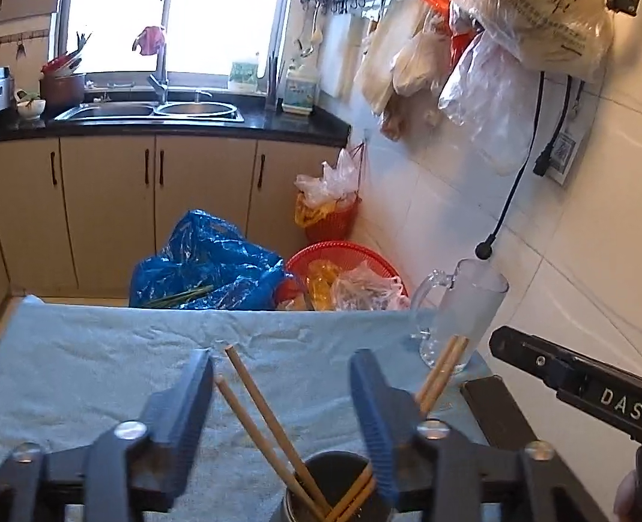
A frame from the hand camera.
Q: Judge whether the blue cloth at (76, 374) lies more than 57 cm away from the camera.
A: No.
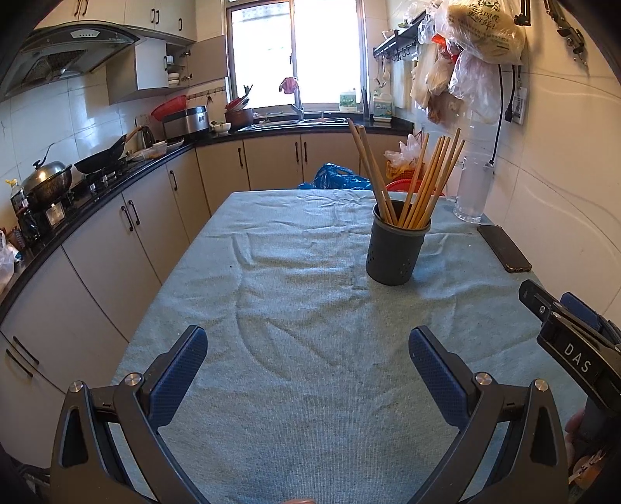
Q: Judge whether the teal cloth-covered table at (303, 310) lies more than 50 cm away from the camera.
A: No.
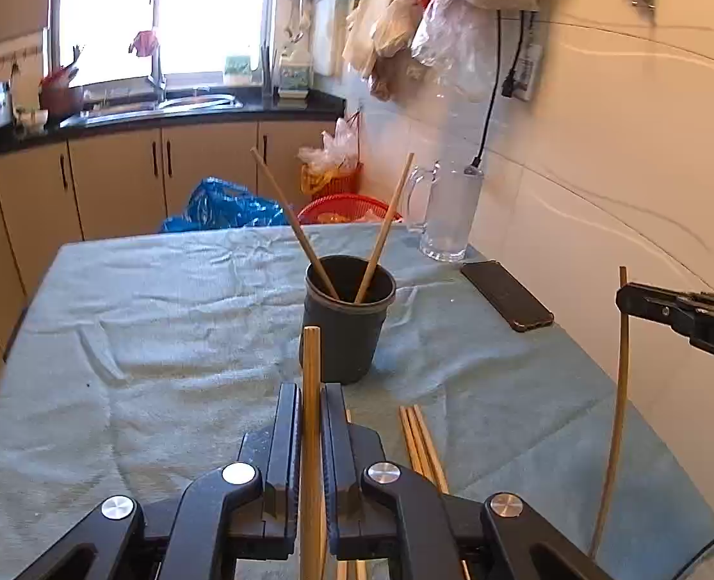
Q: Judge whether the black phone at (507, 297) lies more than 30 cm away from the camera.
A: Yes.
